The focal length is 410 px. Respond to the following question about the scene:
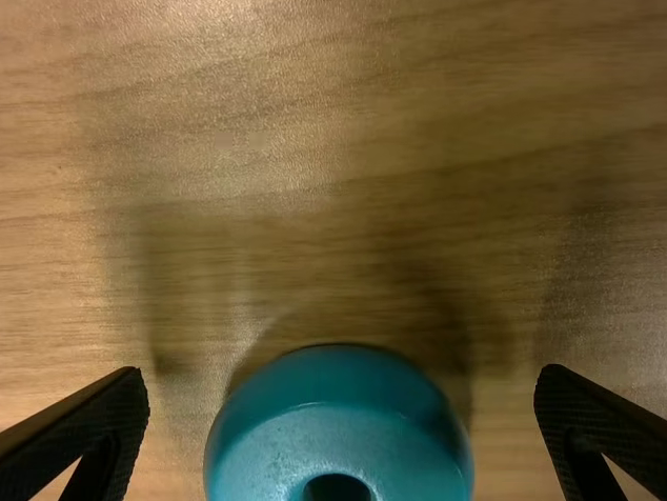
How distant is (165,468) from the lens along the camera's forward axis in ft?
0.368

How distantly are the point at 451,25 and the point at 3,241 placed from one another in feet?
0.341

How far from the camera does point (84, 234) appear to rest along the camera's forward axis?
0.295ft

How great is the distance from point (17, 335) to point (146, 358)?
1.23 inches

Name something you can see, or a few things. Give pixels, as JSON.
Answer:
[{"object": "light blue ring", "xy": [340, 435]}]

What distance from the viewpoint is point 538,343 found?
3.79 inches

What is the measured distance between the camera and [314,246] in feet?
0.293

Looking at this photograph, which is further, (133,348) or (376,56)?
(133,348)

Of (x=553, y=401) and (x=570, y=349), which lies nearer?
(x=553, y=401)

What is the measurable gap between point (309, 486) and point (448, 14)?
9.9cm

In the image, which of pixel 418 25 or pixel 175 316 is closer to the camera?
pixel 418 25

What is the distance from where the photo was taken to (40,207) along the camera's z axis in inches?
3.47

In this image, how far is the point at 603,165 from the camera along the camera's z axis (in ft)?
0.269

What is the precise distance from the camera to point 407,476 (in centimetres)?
8.4

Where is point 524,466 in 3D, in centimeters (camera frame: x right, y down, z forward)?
(5.1, 5.8, 10.9)

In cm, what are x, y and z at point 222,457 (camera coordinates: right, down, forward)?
(-2.3, 4.4, 8.7)

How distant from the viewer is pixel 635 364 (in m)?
0.097
